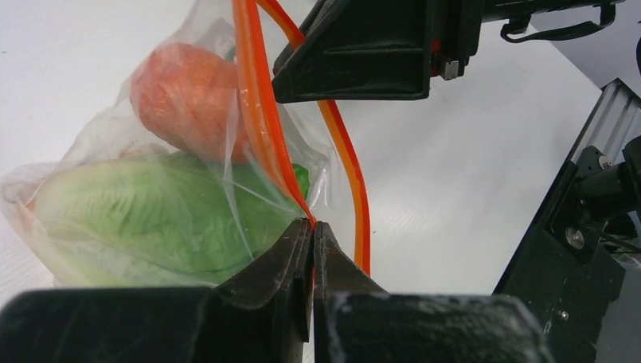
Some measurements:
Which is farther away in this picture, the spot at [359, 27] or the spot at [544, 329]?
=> The spot at [544, 329].
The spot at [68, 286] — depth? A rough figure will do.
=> Somewhere near 26 cm.
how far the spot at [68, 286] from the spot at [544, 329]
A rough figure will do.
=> It's about 47 cm.
